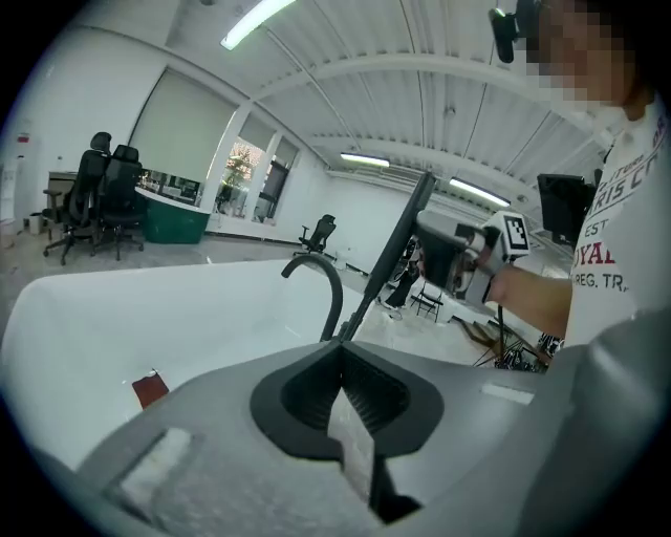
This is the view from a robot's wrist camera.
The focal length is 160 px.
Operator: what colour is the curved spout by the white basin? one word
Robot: Black
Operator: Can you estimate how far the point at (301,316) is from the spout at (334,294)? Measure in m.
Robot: 0.9 meters
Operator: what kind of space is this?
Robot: It's a bright indoor room with white walls, office chairs and ceiling strip lights.
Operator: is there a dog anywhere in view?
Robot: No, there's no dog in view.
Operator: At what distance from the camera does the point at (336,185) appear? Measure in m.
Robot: 4.5 meters
